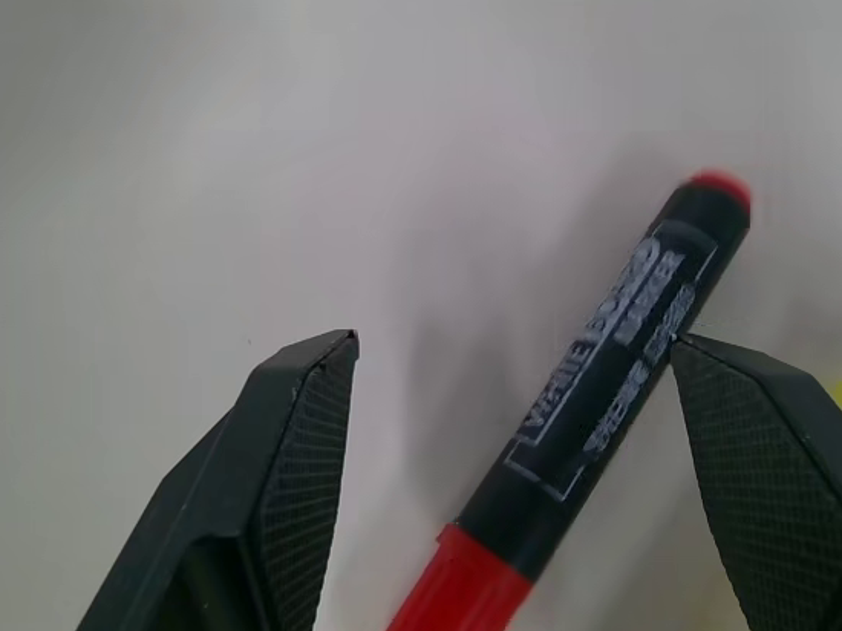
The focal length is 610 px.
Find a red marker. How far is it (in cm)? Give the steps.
Pixel: (600, 402)
Endpoints: (528, 409), (609, 461)
Apparent span = sqrt((609 - 528)^2 + (461 - 409)^2) = 96 px
Physical span ≈ 1.8 cm
Depth = focal length * physical span / apparent span = 610 * 1.8 / 96 = 11.4 cm
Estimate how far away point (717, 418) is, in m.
0.086
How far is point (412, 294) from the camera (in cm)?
13.6
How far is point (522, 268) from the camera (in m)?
0.141
